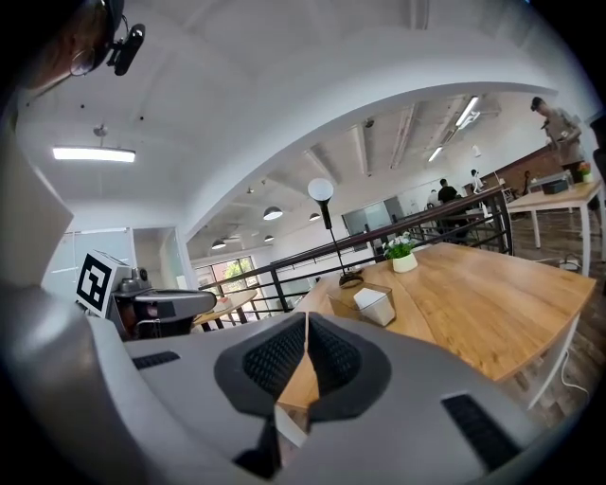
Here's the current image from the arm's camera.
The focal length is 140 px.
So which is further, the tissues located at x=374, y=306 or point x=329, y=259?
point x=329, y=259
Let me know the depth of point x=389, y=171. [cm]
about 510.4 cm
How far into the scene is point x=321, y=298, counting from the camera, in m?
about 0.745 m
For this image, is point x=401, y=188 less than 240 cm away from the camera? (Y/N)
N
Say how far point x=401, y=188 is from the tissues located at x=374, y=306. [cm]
about 639.7 cm
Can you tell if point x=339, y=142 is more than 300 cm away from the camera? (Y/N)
Y
